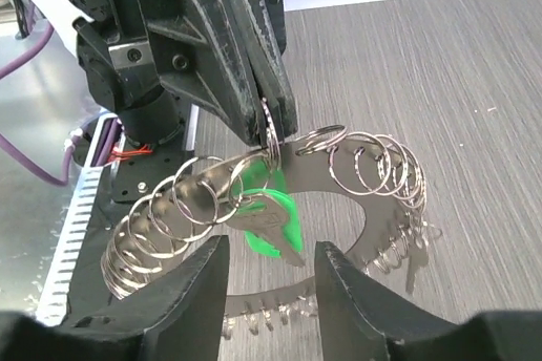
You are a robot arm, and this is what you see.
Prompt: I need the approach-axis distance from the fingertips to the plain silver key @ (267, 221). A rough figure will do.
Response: The fingertips would draw level with the plain silver key @ (267, 221) after a forward move of 15 millimeters.

